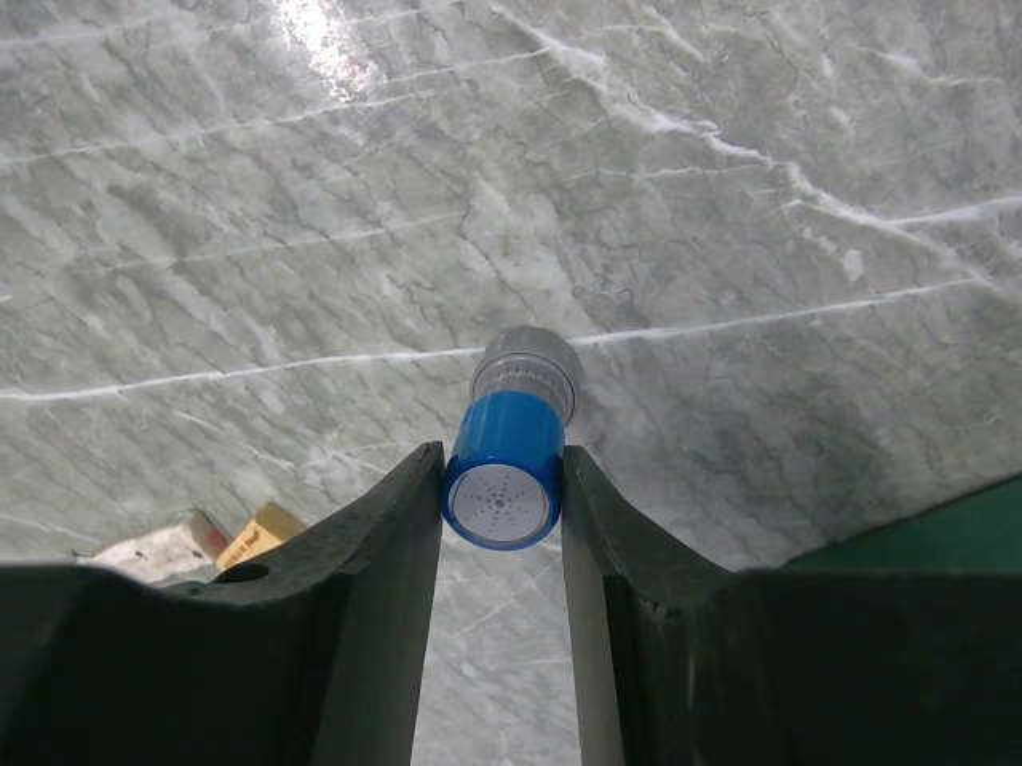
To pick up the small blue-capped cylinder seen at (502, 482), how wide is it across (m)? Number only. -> 0.024
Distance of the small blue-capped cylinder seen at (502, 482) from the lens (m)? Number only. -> 0.135
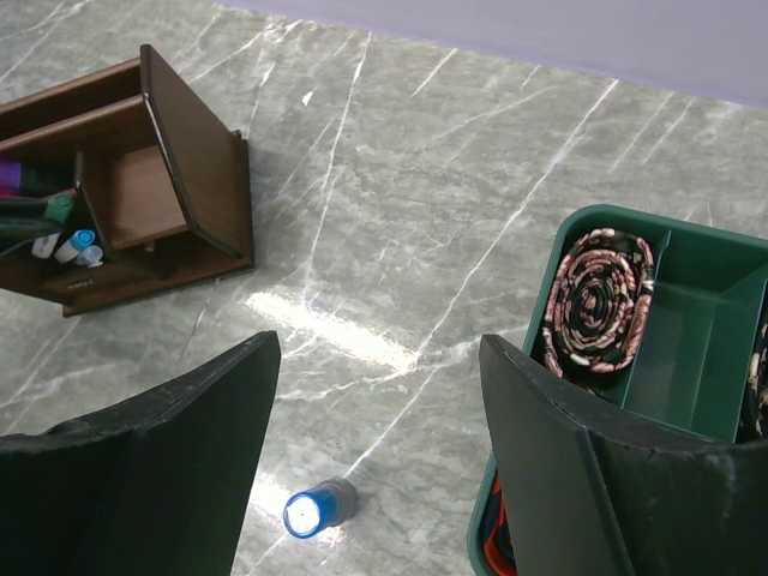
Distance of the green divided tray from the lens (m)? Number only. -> 0.333
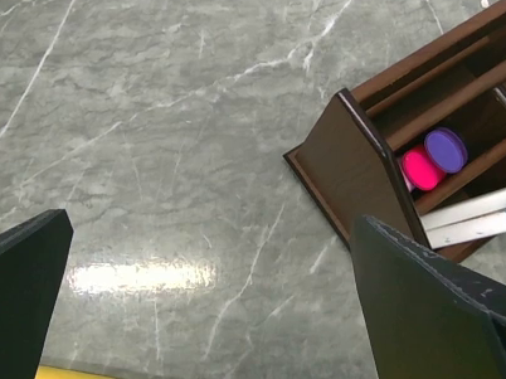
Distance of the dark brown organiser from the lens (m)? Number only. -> 0.323
